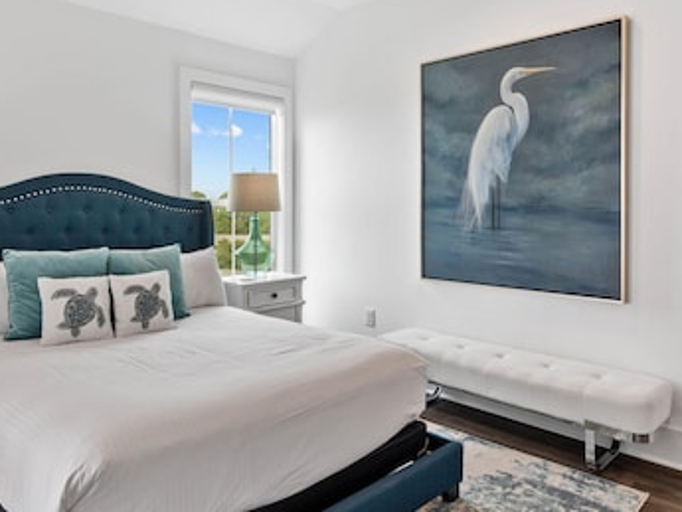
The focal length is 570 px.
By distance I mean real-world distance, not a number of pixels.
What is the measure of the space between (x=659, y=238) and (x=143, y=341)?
2508 mm

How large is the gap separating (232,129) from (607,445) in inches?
129

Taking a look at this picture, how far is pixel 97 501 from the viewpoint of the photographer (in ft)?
4.88

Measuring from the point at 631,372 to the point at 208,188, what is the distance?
9.85 feet

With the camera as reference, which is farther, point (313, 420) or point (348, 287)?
point (348, 287)

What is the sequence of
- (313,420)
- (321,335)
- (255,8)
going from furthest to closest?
1. (255,8)
2. (321,335)
3. (313,420)

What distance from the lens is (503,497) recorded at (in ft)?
8.43

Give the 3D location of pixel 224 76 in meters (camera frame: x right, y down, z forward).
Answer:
(-0.89, -1.37, 4.19)

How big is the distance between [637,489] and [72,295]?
271 cm

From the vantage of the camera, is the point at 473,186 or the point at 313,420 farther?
the point at 473,186

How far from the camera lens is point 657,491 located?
2.67 m

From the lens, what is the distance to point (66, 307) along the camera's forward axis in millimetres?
2649

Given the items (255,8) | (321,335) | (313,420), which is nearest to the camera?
(313,420)

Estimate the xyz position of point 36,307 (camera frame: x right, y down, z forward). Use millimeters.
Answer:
(-1460, 237, 2722)

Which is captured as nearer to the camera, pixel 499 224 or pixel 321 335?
pixel 321 335

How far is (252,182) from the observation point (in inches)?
157

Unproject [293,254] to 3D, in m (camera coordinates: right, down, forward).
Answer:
(-0.40, -0.03, 4.79)

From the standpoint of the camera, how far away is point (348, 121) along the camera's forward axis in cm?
430

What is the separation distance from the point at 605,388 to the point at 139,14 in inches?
138

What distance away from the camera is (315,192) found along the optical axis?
462cm

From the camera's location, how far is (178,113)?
3950 mm

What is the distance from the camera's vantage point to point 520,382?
2965 mm

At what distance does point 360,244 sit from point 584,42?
2.03 m
